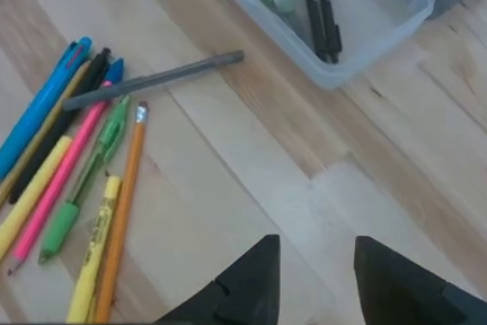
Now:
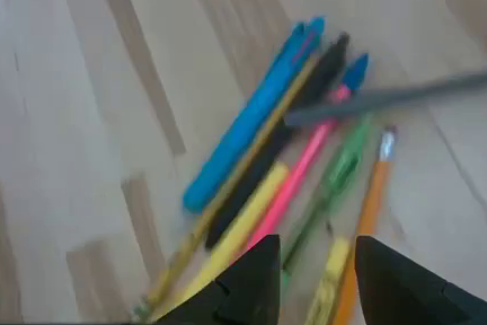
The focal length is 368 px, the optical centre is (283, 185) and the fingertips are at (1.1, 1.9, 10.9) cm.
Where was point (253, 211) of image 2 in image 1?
[47, 170]
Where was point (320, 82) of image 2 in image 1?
[91, 79]
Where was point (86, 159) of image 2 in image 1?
out of view
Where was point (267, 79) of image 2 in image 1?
[50, 80]
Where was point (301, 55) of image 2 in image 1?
[75, 62]
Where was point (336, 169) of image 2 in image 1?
[105, 133]
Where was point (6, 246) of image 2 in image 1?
out of view
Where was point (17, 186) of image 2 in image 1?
out of view
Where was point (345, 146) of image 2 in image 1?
[111, 118]
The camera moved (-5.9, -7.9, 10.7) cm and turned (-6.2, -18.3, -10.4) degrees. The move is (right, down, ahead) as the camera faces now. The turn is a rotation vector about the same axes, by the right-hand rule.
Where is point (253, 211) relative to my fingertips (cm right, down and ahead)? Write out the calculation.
In image 1: (47, 170)
Lens distortion: small
Without the rotation = (47, 170) rotated by (6.2, 18.3, 10.4) degrees = (195, 107)
Shift in y = 107 - 211 = -104 px
Pixels from centre = 107 - 185 = -78 px
Depth = (focal length * move down - pixels from centre * move ahead) / shift = (368 * (-7.9) - (-78) * 10.7) / (-104) = (-2907.2 - (-834.6)) / (-104) = -2072.6 / (-104) = 19.9 cm
Right of the camera = (x - centre x) * depth / focal length = (253 - 283) * 19.9 / 368 = -1.6 cm
Down from the camera = (y - centre y) * depth / focal length = (211 - 185) * 19.9 / 368 = 1.4 cm
From the fingertips = (right, down, depth) - fingertips = (-1.6, 1.4, 19.9) - (1.1, 1.9, 10.9) = (-2.7, -0.5, 9.0) cm
Would the fingertips close on that exact spot? no
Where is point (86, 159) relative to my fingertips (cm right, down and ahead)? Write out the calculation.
In image 1: out of view, so can't triangulate
Depth ≈ 22.4 cm
Right of the camera = (x - centre x) * depth / focal length = (86 - 283) * 22.4 / 368 = -12.0 cm
Down from the camera = (y - centre y) * depth / focal length = (159 - 185) * 22.4 / 368 = -1.6 cm
From the fingertips = (right, down, depth) - fingertips = (-12.0, -1.6, 22.4) - (1.1, 1.9, 10.9) = (-13.1, -3.5, 11.5) cm
Would the fingertips close on that exact spot? no
